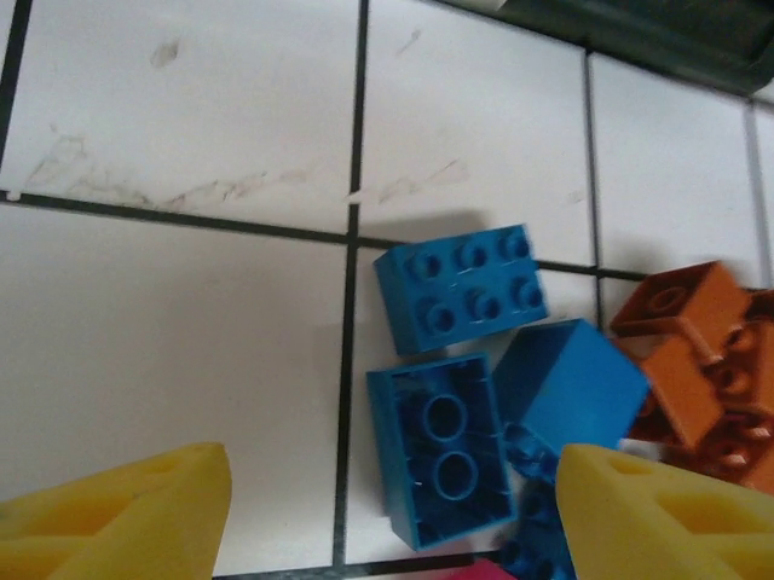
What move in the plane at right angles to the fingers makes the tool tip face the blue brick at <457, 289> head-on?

0.8 in to the right, 0.4 in up

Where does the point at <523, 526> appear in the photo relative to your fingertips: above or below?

Below

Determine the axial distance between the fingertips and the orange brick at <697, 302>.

2.9 in

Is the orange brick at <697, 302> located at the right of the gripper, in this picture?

Yes

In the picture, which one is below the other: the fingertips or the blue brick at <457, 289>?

The fingertips

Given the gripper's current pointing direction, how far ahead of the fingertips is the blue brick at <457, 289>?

2.4 in

